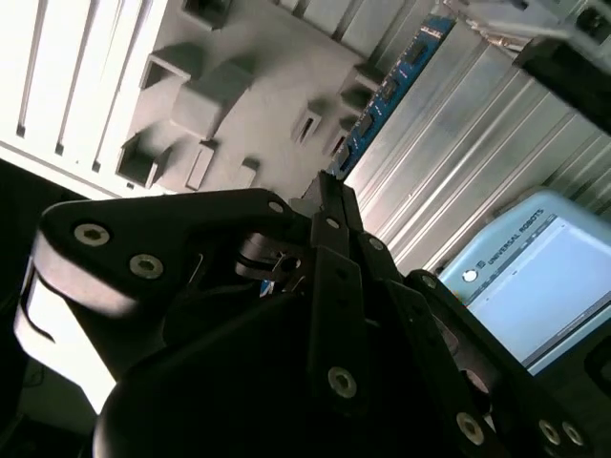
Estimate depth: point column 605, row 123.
237 mm
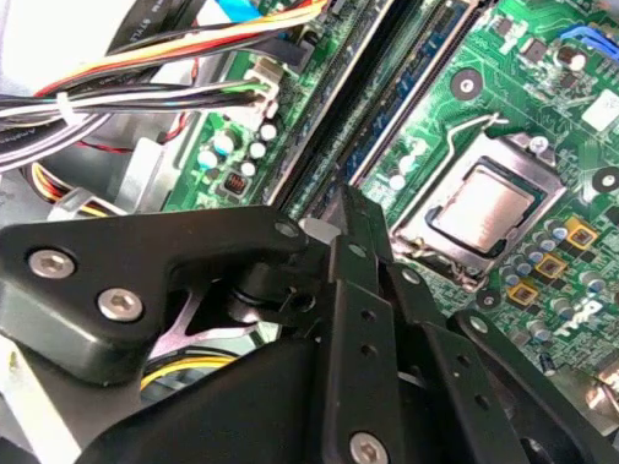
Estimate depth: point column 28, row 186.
195 mm
